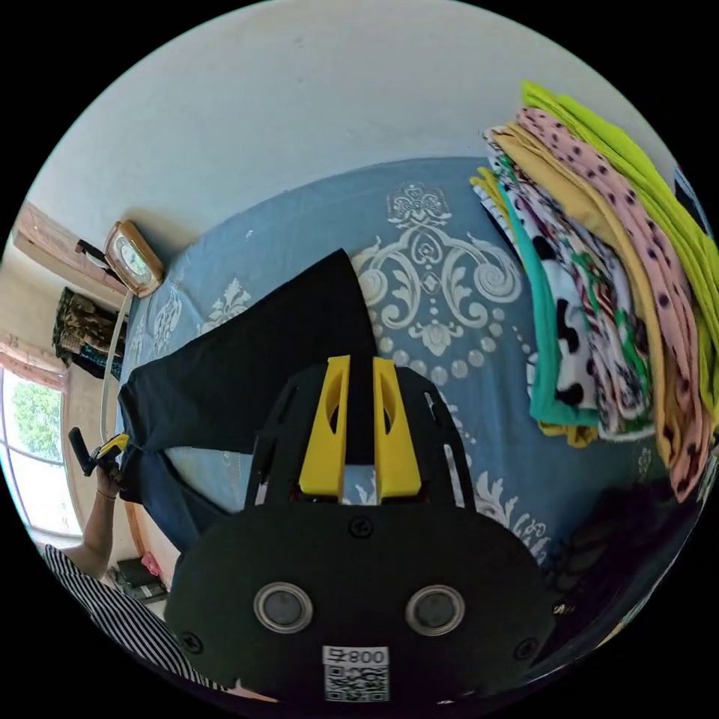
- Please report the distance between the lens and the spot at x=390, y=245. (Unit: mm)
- 258 mm
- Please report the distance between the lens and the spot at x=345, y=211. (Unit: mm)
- 301 mm
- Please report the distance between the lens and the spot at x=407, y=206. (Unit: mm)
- 266 mm
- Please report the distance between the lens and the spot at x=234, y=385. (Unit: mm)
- 294 mm
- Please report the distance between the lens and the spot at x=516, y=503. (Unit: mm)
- 145 mm
